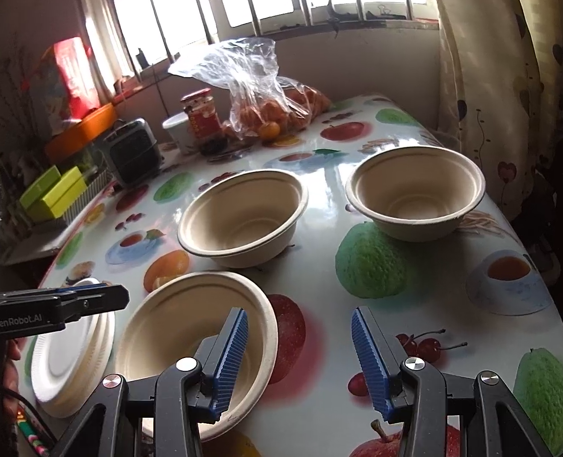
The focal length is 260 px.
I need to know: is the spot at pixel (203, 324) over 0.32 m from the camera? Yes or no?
no
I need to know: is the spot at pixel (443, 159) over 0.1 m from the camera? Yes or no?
yes
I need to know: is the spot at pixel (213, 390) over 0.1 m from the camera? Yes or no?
no
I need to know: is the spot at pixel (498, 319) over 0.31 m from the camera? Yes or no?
no
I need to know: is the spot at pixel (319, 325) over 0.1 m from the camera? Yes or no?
yes
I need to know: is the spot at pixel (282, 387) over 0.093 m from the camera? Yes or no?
yes
